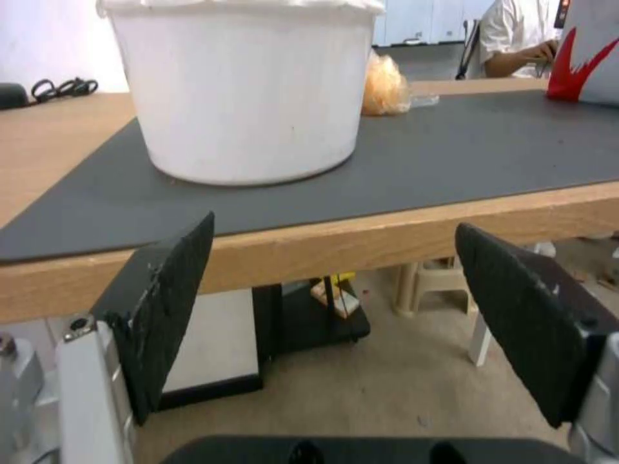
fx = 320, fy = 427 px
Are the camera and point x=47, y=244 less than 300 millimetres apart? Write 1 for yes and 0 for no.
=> 1
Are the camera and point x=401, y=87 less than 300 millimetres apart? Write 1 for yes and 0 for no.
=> 0
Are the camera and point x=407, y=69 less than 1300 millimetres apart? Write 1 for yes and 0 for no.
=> 0
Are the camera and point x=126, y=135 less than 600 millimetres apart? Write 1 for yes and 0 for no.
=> 1
